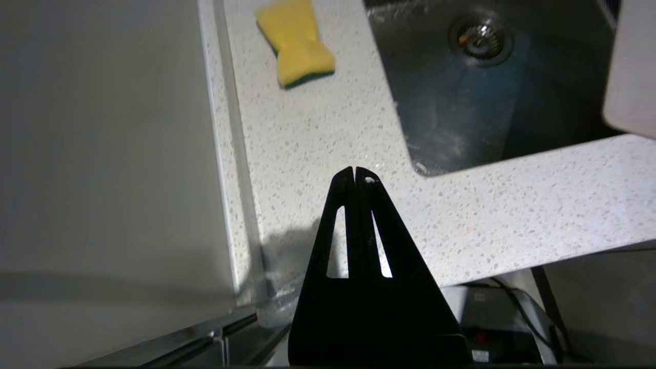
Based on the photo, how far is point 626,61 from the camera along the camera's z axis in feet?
1.11

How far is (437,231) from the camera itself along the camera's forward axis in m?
0.30

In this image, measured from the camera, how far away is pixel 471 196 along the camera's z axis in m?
0.31

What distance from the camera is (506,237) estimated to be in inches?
11.83

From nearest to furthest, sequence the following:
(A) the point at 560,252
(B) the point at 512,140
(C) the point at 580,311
(A) the point at 560,252
(B) the point at 512,140
(C) the point at 580,311

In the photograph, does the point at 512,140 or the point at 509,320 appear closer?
the point at 512,140

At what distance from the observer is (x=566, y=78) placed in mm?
578

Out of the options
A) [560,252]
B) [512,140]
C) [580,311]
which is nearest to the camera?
[560,252]

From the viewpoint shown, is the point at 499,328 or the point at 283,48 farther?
the point at 499,328

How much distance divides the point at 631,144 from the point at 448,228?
0.650ft

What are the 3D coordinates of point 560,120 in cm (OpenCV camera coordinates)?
(38.5, -11.5, 55.7)

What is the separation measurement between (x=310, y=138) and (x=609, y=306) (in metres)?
0.85

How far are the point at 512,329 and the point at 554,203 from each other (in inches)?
28.09

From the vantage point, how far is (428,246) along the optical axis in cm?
30.0

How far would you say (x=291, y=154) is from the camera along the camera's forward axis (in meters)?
0.33

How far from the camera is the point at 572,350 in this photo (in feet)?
2.90

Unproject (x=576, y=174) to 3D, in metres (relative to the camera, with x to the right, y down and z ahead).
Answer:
(0.231, -0.013, 0.313)

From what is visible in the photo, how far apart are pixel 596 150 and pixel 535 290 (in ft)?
2.38

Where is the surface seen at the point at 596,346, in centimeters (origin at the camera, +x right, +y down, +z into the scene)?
(66.5, 39.7, 83.4)

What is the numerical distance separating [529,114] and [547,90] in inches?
2.26

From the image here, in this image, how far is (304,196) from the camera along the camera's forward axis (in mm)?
317

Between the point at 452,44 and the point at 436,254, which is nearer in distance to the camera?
the point at 436,254

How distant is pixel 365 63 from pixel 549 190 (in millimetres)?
217
